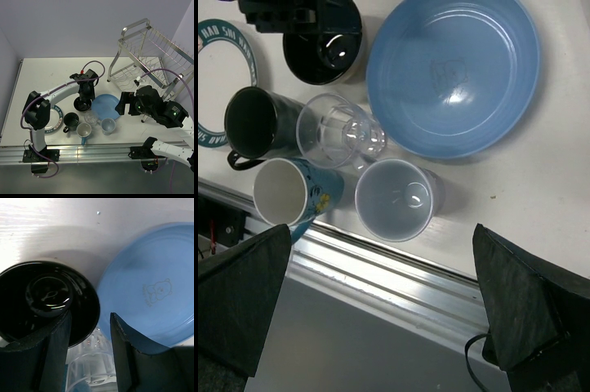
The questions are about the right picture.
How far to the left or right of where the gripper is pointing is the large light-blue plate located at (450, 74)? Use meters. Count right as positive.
+0.074
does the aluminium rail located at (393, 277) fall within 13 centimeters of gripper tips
No.
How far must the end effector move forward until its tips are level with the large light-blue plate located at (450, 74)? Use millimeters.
276
